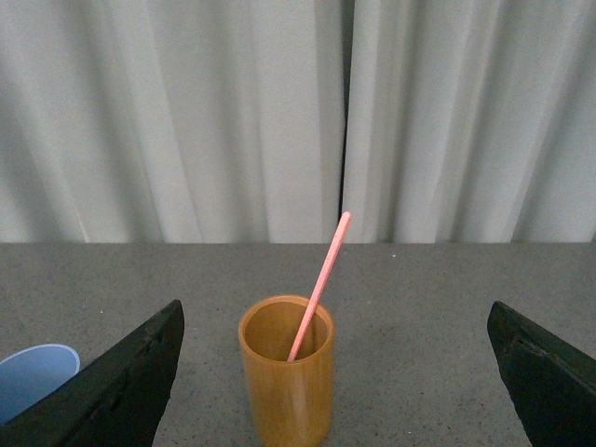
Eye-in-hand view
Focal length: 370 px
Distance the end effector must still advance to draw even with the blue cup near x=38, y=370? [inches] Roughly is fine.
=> Around 5 inches forward.
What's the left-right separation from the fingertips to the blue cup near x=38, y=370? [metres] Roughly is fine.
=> 0.24 metres to the left.
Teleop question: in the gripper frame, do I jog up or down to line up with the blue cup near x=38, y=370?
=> It's down in the gripper's frame.
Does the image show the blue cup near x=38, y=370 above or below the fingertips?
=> The blue cup near x=38, y=370 appears below the fingertips in the image.
